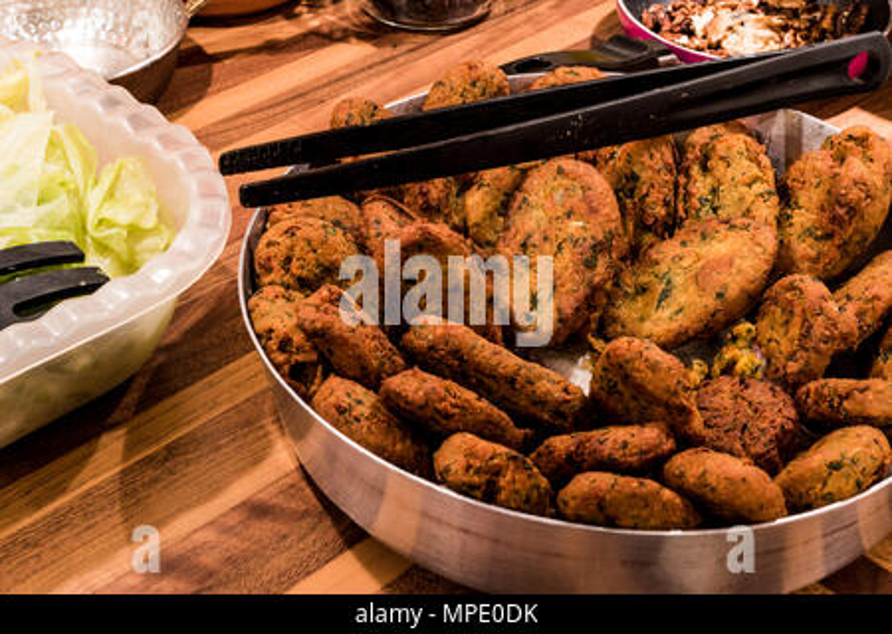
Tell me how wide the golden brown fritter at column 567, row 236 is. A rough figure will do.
Around 5 centimetres across.
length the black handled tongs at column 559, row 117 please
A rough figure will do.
My estimate is 27 centimetres.
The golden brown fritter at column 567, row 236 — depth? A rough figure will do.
Depth: 59 centimetres.
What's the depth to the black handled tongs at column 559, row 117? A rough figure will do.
Its depth is about 55 centimetres.
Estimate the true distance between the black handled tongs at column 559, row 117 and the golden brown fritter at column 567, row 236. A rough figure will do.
Approximately 6 centimetres.
